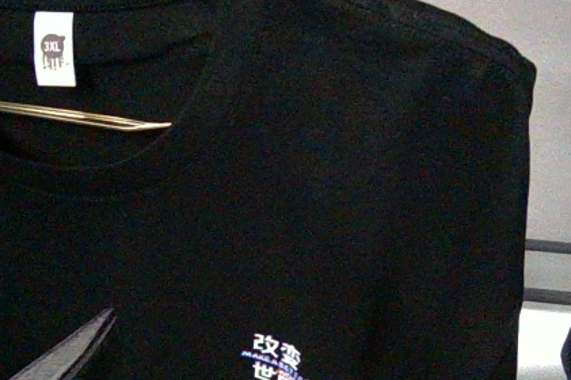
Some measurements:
Q: Where, left or right, would the white size label at pixel (x=54, y=45) be in a top-bottom flipped copy of the picture? Return JSON.
A: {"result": "left"}
Q: When the gripper slides sideways to push the white size label at pixel (x=54, y=45), which side of the gripper trails, left or right, from the camera's view? Return JSON.
A: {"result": "right"}
